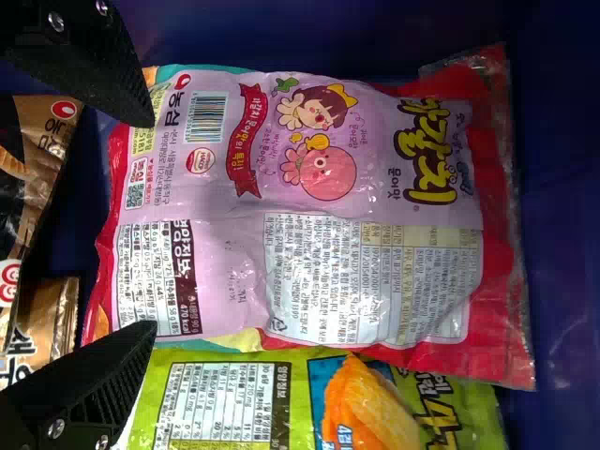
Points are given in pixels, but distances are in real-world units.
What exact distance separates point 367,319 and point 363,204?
53 millimetres

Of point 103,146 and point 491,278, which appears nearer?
point 491,278

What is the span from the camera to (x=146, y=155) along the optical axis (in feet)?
0.600

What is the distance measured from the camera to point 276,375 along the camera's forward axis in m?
0.185

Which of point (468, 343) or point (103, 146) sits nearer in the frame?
point (468, 343)

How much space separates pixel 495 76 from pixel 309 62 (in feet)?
0.330

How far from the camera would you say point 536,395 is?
0.579ft

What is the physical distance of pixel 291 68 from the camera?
0.720 feet

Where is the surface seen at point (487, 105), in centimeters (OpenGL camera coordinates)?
(9.5, 6.1, -19.1)

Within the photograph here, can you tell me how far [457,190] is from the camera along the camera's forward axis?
176 mm

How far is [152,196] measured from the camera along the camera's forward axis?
176mm

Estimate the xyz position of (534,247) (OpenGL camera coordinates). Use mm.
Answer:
(110, -12, -175)

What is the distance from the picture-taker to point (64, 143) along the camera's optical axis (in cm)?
24.2

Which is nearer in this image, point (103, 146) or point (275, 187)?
point (275, 187)

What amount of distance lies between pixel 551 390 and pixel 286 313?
12.6cm

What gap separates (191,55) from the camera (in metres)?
0.209

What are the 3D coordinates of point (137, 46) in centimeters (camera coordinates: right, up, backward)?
(-9.2, 9.7, -20.1)

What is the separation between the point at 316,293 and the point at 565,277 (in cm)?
10.7

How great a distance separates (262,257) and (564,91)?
0.148 metres

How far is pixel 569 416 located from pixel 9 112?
349 millimetres

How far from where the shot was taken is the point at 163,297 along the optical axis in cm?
17.4
